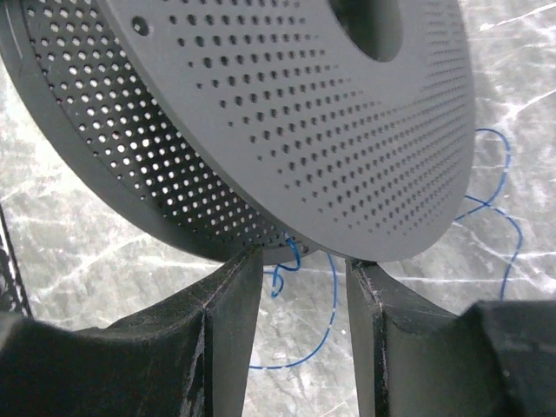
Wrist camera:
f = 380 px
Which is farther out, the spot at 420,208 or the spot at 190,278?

spot at 190,278

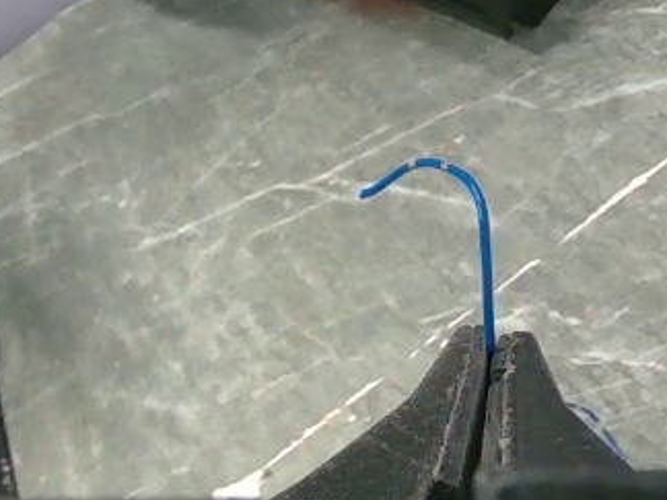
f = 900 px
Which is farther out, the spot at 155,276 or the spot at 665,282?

spot at 155,276

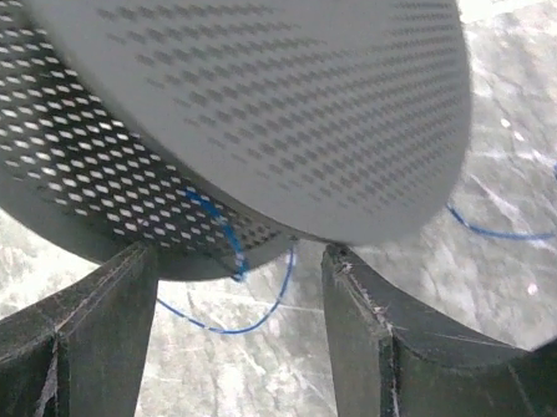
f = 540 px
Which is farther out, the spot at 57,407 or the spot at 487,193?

spot at 487,193

